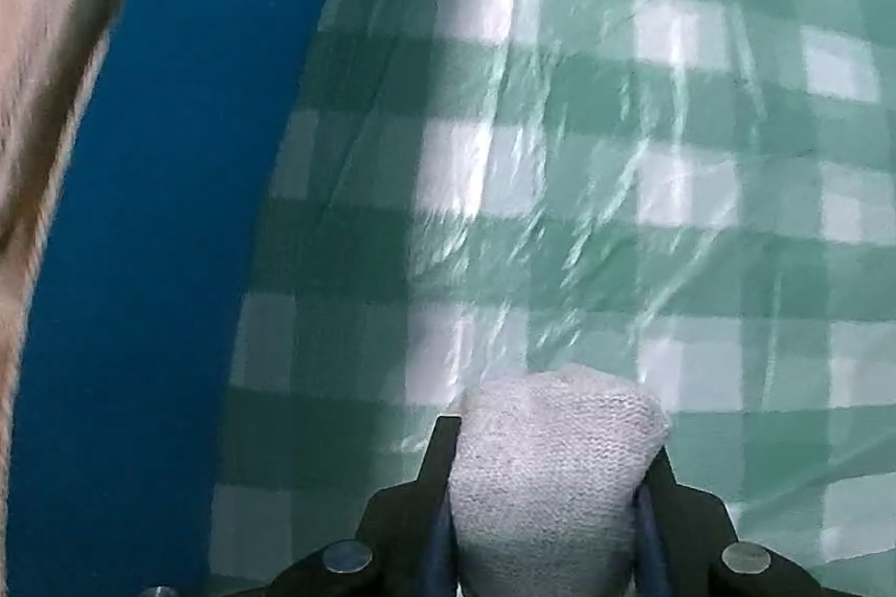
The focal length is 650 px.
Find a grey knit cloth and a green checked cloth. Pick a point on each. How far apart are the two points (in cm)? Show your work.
Grey knit cloth: at (558, 450), depth ≈ 9.6 cm
Green checked cloth: at (663, 95), depth ≈ 20.8 cm
Gap across the image ≈ 9.4 cm
Depth gap = 20.8 − 9.6 = 11.2 cm
Distance = √(gap across the image² + depth gap²) = √(9.4² + 11.2²) = 14.6 cm
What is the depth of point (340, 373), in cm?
17.8
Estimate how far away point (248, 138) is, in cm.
15.6
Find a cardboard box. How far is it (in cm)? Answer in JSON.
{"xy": [139, 304], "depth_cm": 10.8}
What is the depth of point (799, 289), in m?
0.203
